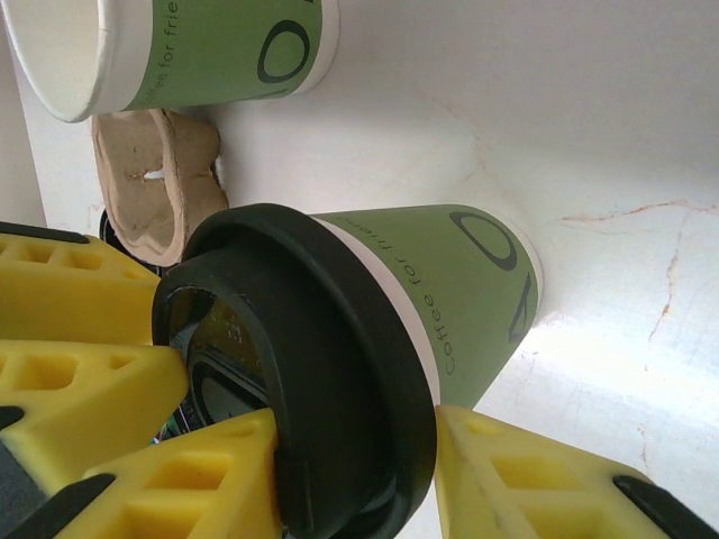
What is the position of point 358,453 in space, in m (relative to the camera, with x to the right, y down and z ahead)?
(0.000, 0.034, 0.082)

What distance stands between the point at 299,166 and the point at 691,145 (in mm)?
173

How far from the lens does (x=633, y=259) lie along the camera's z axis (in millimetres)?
148

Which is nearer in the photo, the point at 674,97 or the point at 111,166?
the point at 674,97

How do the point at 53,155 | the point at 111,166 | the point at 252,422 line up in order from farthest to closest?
the point at 53,155, the point at 111,166, the point at 252,422

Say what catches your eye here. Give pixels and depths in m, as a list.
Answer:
- cardboard cup carrier [152,185]: 0.310 m
- green cup wall [461,292]: 0.117 m

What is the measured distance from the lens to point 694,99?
0.418ft

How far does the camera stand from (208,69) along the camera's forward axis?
15.8 cm

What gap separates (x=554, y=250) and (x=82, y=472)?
0.157 m

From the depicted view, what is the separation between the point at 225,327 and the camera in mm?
96

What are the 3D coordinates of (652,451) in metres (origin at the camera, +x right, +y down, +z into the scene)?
(0.107, 0.066, 0.159)

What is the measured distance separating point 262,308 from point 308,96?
17.2 cm

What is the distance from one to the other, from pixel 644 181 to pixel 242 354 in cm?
13.4

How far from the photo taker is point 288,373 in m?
0.077

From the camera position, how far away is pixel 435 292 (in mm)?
108

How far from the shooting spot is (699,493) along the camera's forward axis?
0.152 meters

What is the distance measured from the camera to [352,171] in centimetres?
21.7

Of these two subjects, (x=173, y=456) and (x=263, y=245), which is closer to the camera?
(x=173, y=456)
